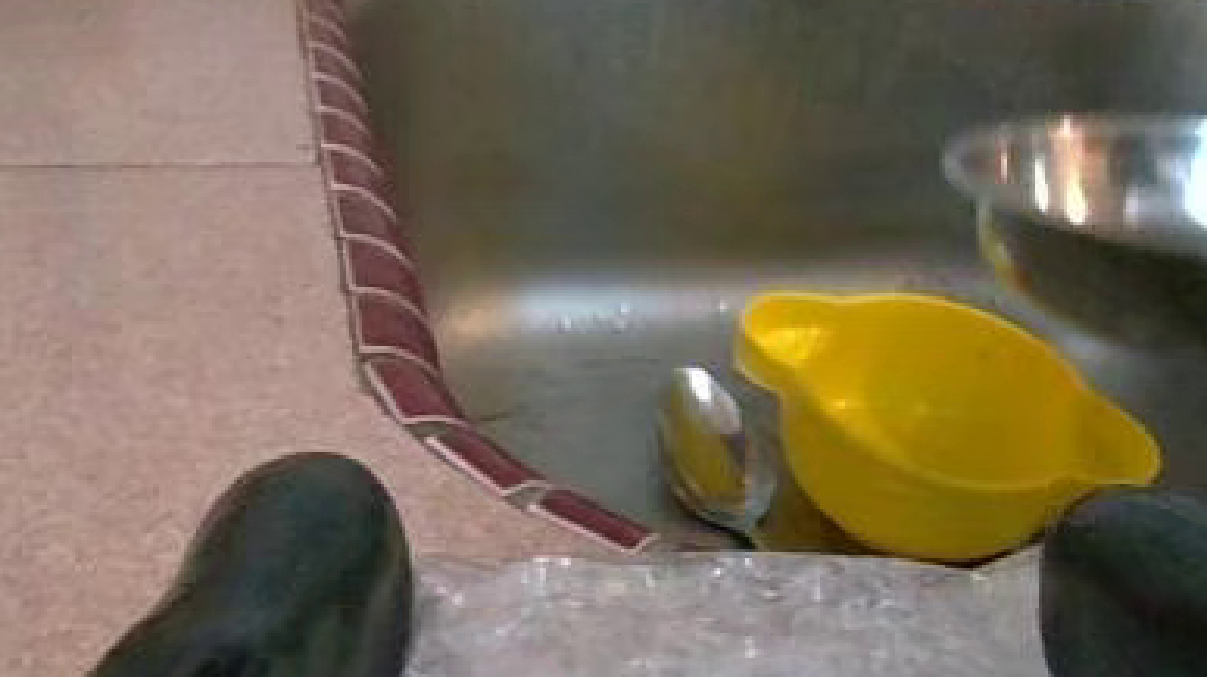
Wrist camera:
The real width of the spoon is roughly 3 cm.
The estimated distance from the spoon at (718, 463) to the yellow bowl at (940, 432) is 7 cm.
